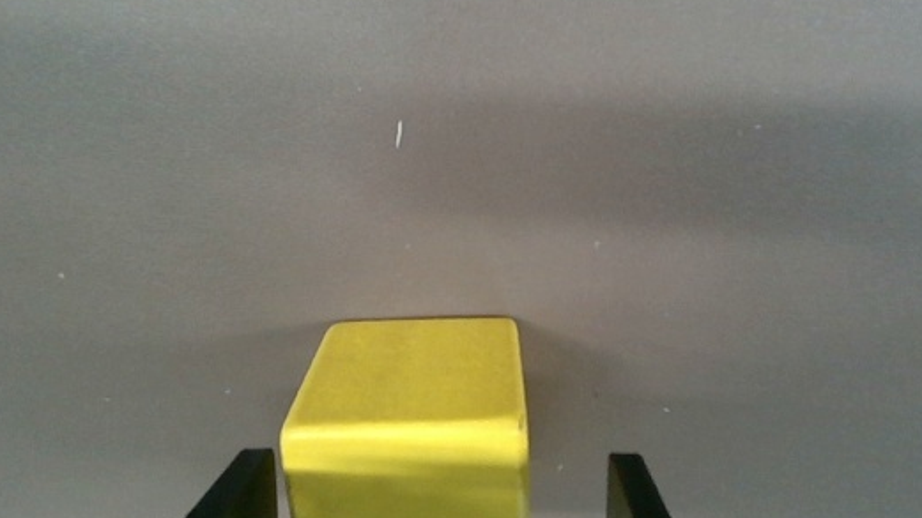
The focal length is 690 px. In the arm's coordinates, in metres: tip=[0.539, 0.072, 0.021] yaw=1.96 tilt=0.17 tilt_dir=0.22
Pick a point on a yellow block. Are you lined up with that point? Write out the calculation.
Yellow block: pixel (404, 439)
Where the gripper would land: (447, 479)
Offset right in the image ~ -0.006 m
Offset up in the image ~ 0.025 m
Image right, in the arm's axes = (cos(yaw), sin(yaw)) = (cos(1.96), sin(1.96)) = (-0.379, 0.925)
Image up, in the arm's axes = (-sin(yaw), cos(yaw)) = (-0.925, -0.379)
Move = offset right * image right + offset up * image up = -0.006 * (-0.379, 0.925) + 0.025 * (-0.925, -0.379) = (-0.021, -0.015) m
Goal = tip + move = (0.539, 0.072) + (-0.021, -0.015) = (0.518, 0.057) m
Distance to move = sqrt((-0.021)**2 + (-0.015)**2) = 0.026 m
Lined up (within 0.02 m)? 0.026 >= 0.02, so no
